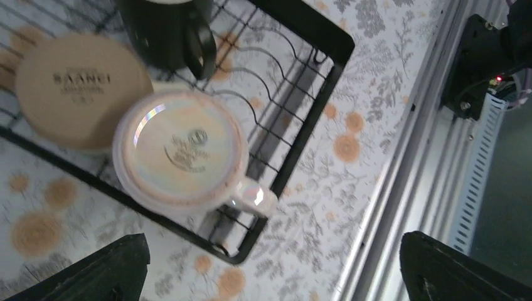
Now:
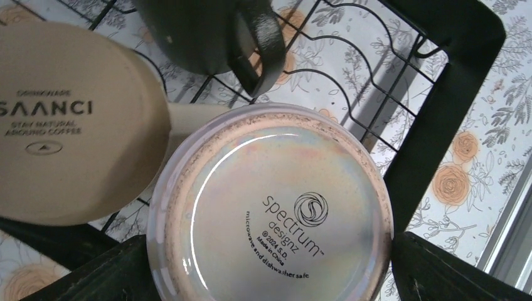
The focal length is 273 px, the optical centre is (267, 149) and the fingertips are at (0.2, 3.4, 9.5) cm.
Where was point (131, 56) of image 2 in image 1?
[131, 52]
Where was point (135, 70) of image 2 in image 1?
[135, 59]
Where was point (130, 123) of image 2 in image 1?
[131, 88]
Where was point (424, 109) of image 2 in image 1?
[319, 94]
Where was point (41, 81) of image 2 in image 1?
[80, 63]
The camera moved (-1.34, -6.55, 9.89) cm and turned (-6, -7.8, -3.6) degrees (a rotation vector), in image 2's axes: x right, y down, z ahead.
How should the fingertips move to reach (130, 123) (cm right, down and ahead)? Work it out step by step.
In image 1: (131, 88)
Lens distortion: small
Corrected for the turn = (131, 88) rotated by (6, 7.8, 3.6) degrees = (176, 54)
Shift in y = 54 - 123 = -69 px
Pixels from centre = 54 - 149 = -95 px
Depth = (focal length * move down - pixels from centre * move ahead) / shift = (273 * (-6.55) - (-95) * 9.89) / (-69) = (-1788.15 - (-939.55)) / (-69) = -848.6 / (-69) = 12.3 cm
Right of the camera = (x - centre x) * depth / focal length = (130 - 267) * 12.3 / 273 = -6.2 cm
Down from the camera = (y - centre y) * depth / focal length = (123 - 149) * 12.3 / 273 = -1.2 cm
Offset = (right, down, depth) - fingertips = (-6.2, -1.2, 12.3) - (0.2, 3.4, 9.5) = (-6.4, -4.6, 2.8) cm
Between the fingers? no
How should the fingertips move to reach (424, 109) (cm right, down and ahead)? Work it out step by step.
In image 1: (319, 94)
Lens distortion: small
Corrected for the turn = (319, 94) rotated by (6, 7.8, 3.6) degrees = (365, 66)
Shift in x = 365 - 424 = -59 px
Pixels from centre = 365 - 267 = 98 px
Depth = (focal length * move right - pixels from centre * move ahead) / shift = (273 * (-1.34) - 98 * 9.89) / (-59) = (-365.82 - 969.22) / (-59) = -1335.04 / (-59) = 22.6 cm
Right of the camera ≈ 13.1 cm
Down from the camera ≈ -3.4 cm
Offset = (right, down, depth) - fingertips = (13.1, -3.4, 22.6) - (0.2, 3.4, 9.5) = (12.9, -6.8, 13.1) cm
Between the fingers? no
